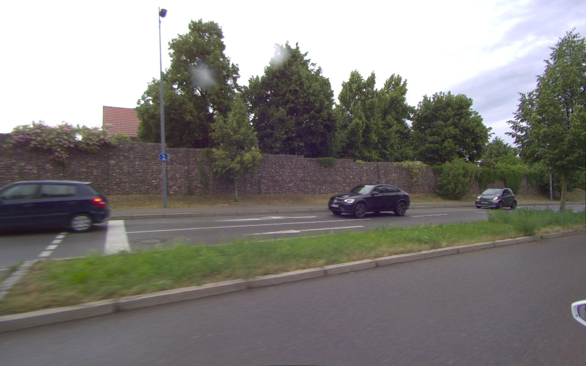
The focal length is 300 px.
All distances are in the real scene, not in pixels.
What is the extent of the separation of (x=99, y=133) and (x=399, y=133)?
30.8 metres

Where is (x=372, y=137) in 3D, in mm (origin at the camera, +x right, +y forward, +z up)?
(7927, 30879, 4740)

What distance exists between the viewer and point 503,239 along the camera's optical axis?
26.8 feet

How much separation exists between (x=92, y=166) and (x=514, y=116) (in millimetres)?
21392

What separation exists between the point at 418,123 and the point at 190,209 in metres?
32.7

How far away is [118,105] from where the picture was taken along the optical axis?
32.4 meters

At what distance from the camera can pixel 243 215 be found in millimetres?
13133

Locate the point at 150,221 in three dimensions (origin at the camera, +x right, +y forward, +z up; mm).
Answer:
(-5127, 10602, -1239)

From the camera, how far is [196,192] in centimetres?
1893

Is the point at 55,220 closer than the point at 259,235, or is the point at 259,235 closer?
the point at 259,235

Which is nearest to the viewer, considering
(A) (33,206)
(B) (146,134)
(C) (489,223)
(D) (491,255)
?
(D) (491,255)

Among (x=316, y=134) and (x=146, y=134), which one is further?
(x=316, y=134)

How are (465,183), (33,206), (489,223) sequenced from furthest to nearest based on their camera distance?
(465,183) → (489,223) → (33,206)

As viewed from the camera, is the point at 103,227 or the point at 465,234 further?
the point at 103,227

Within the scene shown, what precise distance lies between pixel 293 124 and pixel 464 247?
18.6 meters

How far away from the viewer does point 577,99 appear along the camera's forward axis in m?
12.4

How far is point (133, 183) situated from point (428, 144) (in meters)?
30.6

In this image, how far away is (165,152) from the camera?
1564 cm

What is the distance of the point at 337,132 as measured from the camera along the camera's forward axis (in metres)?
27.4

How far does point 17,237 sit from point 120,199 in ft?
8.39

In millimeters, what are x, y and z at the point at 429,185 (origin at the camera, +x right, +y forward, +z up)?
(13838, 30932, -80)

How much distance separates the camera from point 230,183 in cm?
2022

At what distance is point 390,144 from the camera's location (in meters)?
33.7
